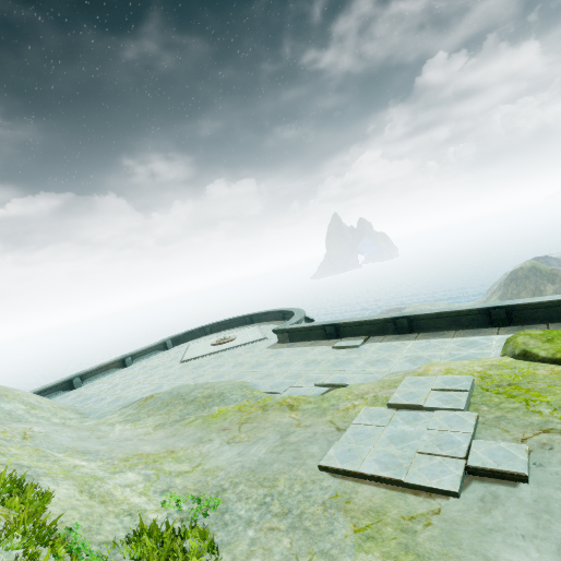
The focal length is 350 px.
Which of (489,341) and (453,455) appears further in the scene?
(489,341)

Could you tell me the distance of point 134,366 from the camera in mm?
24380

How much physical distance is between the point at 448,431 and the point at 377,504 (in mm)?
2174

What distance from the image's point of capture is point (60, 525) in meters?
5.02

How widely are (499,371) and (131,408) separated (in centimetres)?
1304

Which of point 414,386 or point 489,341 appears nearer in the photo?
point 414,386

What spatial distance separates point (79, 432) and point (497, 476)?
10.0 m

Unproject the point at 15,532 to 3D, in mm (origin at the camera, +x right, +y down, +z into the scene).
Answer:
(-3403, 3250, 4259)

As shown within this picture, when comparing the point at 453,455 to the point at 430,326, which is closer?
the point at 453,455

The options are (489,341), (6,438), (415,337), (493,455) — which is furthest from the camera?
(415,337)

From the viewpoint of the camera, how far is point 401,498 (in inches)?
218

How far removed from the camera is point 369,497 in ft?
18.7

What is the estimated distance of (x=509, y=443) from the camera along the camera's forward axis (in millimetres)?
6035

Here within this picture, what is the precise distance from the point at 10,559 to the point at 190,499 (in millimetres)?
2912

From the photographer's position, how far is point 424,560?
4370mm

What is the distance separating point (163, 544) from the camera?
5.19 metres

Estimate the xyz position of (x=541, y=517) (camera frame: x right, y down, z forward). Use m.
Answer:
(3.39, 3.12, 4.71)

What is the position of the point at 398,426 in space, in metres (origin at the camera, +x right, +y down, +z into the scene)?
(2.44, 3.08, 7.40)

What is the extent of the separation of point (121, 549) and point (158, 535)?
0.55m

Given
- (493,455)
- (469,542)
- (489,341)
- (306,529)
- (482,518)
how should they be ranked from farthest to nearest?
1. (489,341)
2. (493,455)
3. (306,529)
4. (482,518)
5. (469,542)

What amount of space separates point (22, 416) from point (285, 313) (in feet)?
59.4

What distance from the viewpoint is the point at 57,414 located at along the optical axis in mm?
14388

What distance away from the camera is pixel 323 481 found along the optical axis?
248 inches
